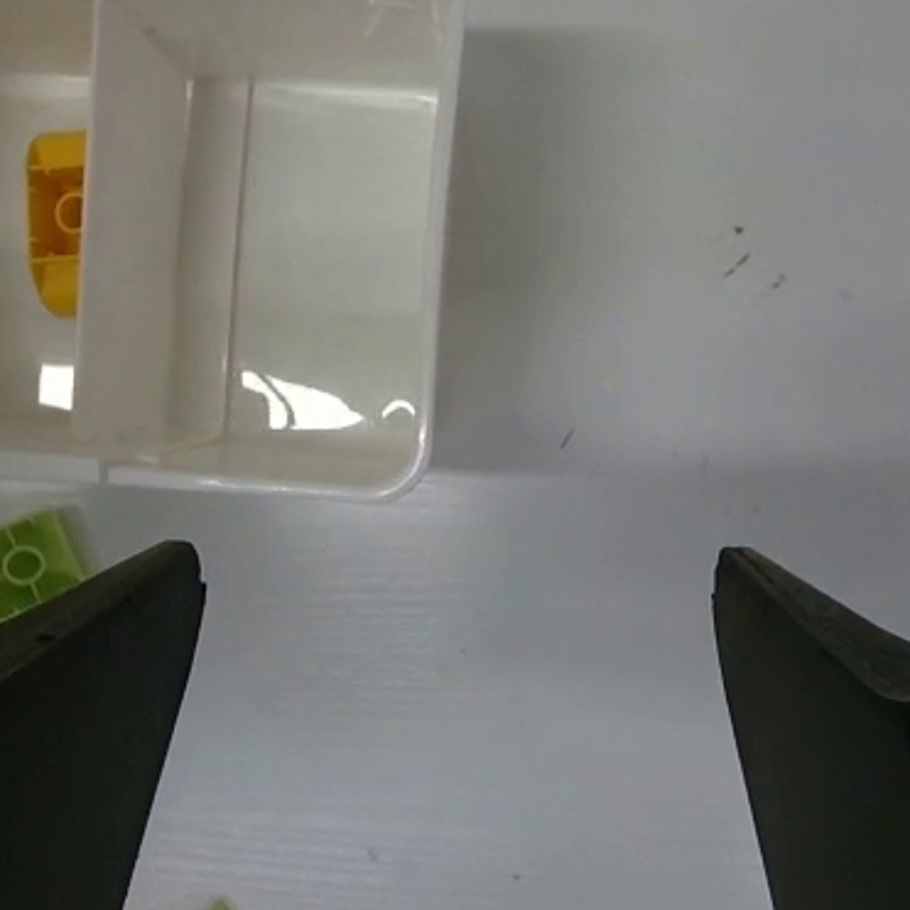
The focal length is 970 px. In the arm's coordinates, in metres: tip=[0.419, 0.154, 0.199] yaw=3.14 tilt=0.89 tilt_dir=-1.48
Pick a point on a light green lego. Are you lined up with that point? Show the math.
Light green lego: at (3, 572)
Where the gripper would land if it went straight down: (540, 507)
Gap right in the image ≈ -0.182 m
Gap up in the image ≈ -0.023 m
Image right, in the arm's axes = (cos(yaw), sin(yaw)) = (cos(3.14), sin(3.14)) = (-1.000, 0.002)
Image up, in the arm's axes = (-sin(yaw), cos(yaw)) = (-0.002, -1.000)
Move = gap right × image right + gap up × image up = -0.182 × (-1.000, 0.002) + (-0.023) × (-0.002, -1.000) = (0.182, 0.023) m
Goal = tip + move = (0.419, 0.154) + (0.182, 0.023) = (0.601, 0.177) m
Length of the move = √(0.182² + 0.023²) = 0.183 m
Lined up (within 0.02 m)? 0.183 ≥ 0.02, so no
